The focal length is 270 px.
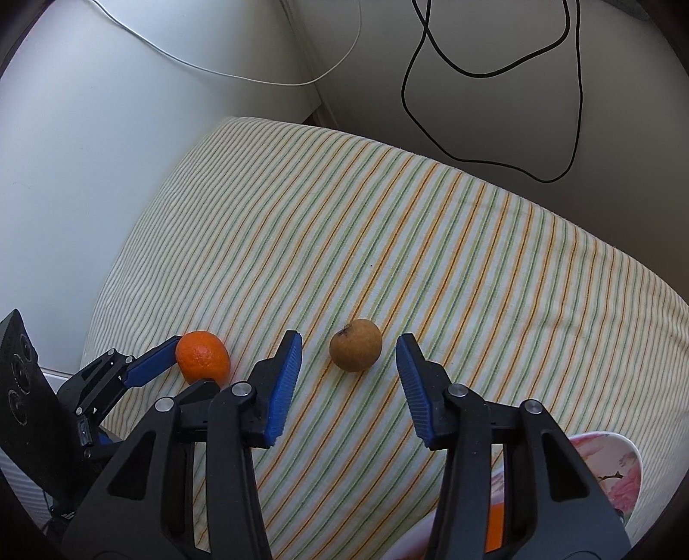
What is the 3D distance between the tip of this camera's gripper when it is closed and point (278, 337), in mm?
43

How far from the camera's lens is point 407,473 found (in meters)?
0.104

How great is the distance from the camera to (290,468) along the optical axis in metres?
0.117

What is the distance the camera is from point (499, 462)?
9.4 cm

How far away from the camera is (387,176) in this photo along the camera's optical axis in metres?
0.165

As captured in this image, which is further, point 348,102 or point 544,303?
point 348,102

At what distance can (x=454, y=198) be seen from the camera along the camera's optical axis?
0.148 m

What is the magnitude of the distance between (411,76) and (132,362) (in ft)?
1.360

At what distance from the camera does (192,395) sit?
100 mm

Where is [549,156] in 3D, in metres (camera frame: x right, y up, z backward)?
(0.268, 0.152, -0.247)

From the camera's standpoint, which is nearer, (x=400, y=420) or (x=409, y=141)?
(x=400, y=420)

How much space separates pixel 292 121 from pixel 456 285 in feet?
1.271

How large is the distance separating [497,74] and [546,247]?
226 millimetres

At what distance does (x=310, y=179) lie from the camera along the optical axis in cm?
18.1

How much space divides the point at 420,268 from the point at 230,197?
160 millimetres

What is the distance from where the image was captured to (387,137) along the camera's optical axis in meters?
0.403

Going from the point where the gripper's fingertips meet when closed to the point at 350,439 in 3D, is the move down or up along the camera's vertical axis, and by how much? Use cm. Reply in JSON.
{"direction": "down", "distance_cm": 4.9}

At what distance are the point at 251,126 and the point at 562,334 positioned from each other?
12.14 inches

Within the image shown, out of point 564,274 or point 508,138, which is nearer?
point 564,274

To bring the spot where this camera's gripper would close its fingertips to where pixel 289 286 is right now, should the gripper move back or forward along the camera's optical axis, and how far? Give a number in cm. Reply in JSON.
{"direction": "forward", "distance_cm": 2.7}

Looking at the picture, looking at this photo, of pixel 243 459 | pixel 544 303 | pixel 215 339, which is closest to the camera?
pixel 243 459

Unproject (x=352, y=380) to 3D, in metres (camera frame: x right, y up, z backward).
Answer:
(0.004, -0.055, -0.129)

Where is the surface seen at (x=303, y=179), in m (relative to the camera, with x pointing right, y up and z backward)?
(-0.031, 0.068, -0.183)

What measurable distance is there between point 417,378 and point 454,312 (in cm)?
5.9

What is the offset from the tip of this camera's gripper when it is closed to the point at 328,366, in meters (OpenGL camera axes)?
(-0.010, -0.013, -0.005)

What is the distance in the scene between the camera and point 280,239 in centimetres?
17.0

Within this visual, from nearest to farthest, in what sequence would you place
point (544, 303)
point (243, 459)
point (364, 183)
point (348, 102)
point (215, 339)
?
1. point (243, 459)
2. point (544, 303)
3. point (215, 339)
4. point (364, 183)
5. point (348, 102)
